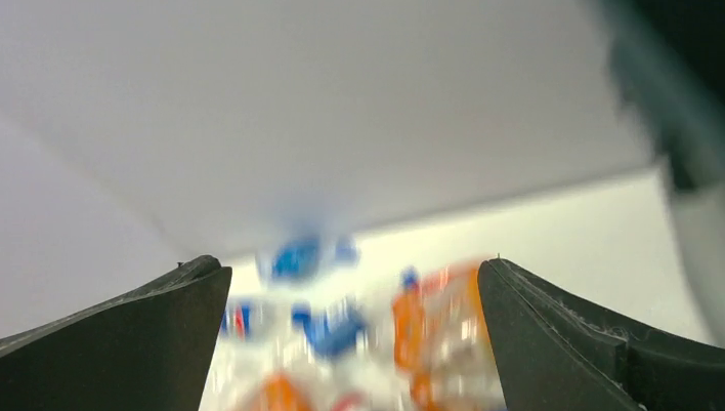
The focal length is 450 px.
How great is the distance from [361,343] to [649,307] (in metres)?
0.32

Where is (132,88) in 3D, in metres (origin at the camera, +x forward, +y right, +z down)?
(0.630, -0.328, -0.166)

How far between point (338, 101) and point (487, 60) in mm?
192

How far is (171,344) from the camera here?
0.11 metres

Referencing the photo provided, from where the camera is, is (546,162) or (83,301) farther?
(83,301)

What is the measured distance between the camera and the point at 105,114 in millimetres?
679

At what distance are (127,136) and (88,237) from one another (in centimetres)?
20.8

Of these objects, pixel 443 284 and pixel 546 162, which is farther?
pixel 546 162

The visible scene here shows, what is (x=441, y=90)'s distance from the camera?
0.54 meters

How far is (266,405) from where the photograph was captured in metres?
0.53

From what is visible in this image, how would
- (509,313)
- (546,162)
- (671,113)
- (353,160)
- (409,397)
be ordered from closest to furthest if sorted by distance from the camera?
(509,313) < (671,113) < (409,397) < (546,162) < (353,160)

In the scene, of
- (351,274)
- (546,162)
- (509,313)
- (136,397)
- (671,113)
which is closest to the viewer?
(136,397)

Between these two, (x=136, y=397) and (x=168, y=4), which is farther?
(x=168, y=4)

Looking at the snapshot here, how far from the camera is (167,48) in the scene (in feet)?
1.86

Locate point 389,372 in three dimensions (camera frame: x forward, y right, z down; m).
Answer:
(0.559, 0.034, 0.211)

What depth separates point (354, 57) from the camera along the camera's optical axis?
52.9 cm

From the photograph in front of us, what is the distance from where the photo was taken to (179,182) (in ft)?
2.53

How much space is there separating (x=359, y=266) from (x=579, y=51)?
42.8cm

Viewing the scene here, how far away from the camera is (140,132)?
696mm

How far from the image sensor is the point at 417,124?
1.908 ft

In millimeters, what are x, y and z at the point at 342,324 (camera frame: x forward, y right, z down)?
(582, -26, 156)

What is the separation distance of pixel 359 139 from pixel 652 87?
452mm

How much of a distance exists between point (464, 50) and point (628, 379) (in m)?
0.48
